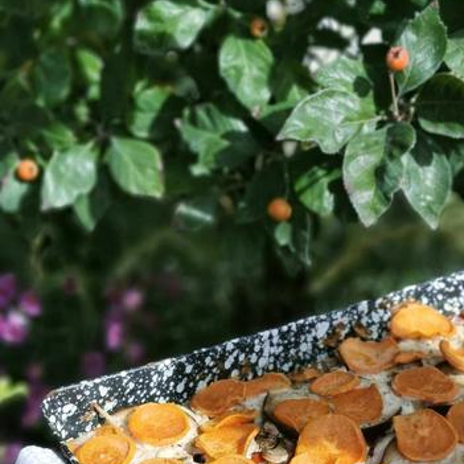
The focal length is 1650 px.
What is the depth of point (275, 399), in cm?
132.0
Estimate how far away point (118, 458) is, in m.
1.26
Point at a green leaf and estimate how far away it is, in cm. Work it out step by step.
Pixel: (376, 169)
Opposite edges: (360, 218), (390, 126)
Apparent size = sqrt((390 - 360)**2 + (218 - 126)**2) = 97 px
True size ~ 7.8 cm
Depth = focal length * true size / apparent size = 1650 * 7.8 / 97 = 132.7 cm
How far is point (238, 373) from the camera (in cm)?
136.9
